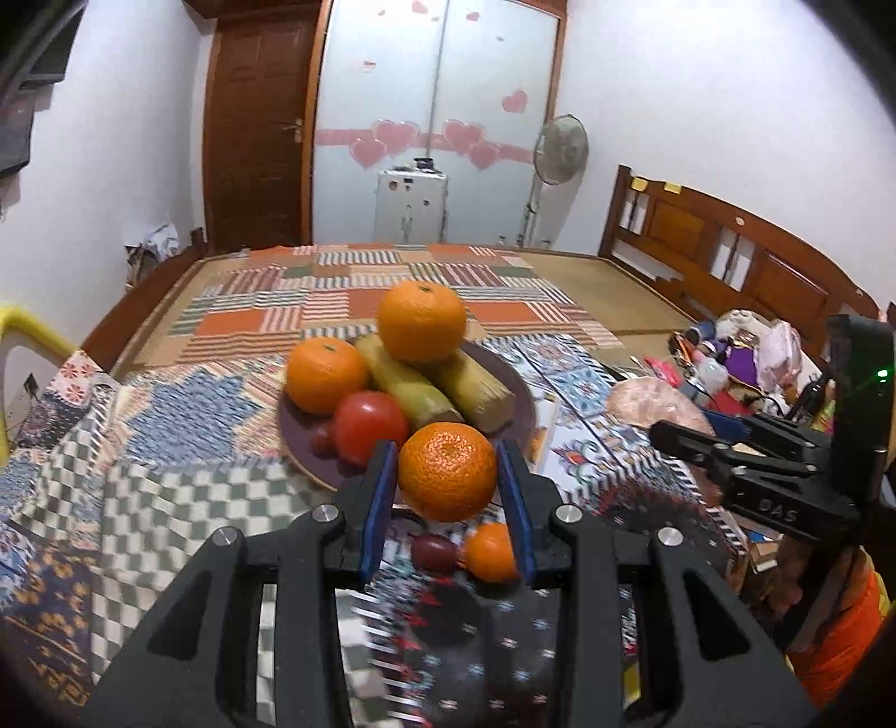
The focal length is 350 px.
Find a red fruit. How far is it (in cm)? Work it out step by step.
Position in the image: (365, 418)
Edges: (335, 443), (399, 406)
Size in pixels = sqrt((399 - 335)^2 + (443 - 406)^2) = 74 px
Physical size ≈ 4.5 cm
Distance from the camera = focal length * physical size / size in pixels = 350 * 4.5 / 74 = 21.3 cm
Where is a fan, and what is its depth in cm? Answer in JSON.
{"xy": [561, 148], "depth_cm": 151.2}
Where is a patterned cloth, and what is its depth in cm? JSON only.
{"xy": [247, 304], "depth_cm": 78.7}
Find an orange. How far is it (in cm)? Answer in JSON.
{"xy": [446, 463], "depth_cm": 10.9}
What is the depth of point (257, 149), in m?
1.904
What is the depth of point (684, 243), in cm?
114.0
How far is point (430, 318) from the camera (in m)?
0.228
